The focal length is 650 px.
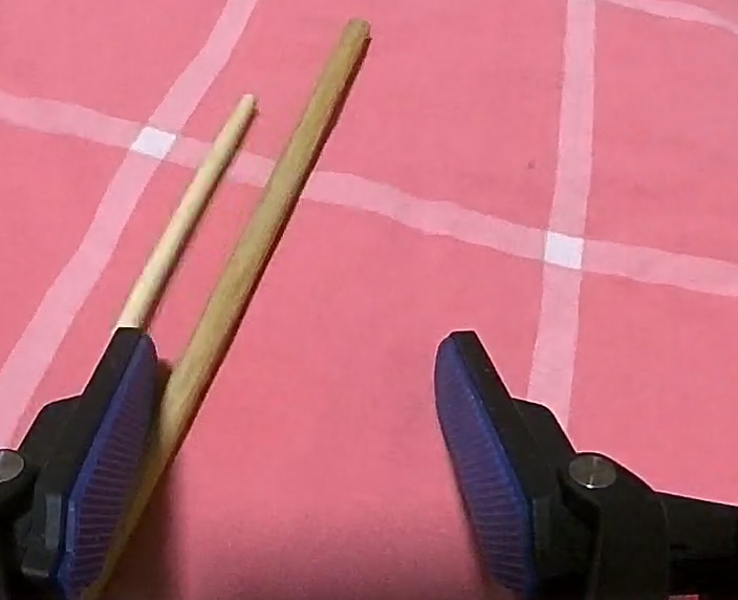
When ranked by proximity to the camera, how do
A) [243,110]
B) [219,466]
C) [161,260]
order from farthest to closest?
1. [243,110]
2. [161,260]
3. [219,466]

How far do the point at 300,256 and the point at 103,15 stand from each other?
4.39 inches

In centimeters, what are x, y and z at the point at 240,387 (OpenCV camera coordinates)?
(-2.5, 1.8, 12.7)

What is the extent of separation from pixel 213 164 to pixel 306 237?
0.102 ft

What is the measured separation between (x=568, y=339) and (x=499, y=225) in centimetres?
3.3

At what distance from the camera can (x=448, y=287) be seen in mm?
143

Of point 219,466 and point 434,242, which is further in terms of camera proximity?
point 434,242

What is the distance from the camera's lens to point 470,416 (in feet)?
0.333

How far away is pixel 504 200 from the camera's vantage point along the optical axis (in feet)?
0.512

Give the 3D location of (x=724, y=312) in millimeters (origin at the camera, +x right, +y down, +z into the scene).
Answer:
(88, 7, 143)

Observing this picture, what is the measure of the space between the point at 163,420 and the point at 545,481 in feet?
0.242

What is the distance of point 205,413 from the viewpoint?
0.406ft

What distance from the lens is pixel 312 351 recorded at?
5.23 inches

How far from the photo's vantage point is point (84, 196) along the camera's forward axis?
0.482 feet

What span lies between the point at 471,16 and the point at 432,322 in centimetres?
10.7

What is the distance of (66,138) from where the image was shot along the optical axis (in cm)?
15.5

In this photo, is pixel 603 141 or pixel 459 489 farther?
pixel 603 141

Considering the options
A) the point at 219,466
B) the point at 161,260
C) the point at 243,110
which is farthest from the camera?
the point at 243,110

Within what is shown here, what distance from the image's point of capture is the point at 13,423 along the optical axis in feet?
0.387

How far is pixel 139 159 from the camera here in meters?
0.153

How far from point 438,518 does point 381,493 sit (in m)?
0.012

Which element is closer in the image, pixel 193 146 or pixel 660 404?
pixel 660 404

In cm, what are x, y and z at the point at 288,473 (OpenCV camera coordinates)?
(-1.4, 3.3, 11.9)
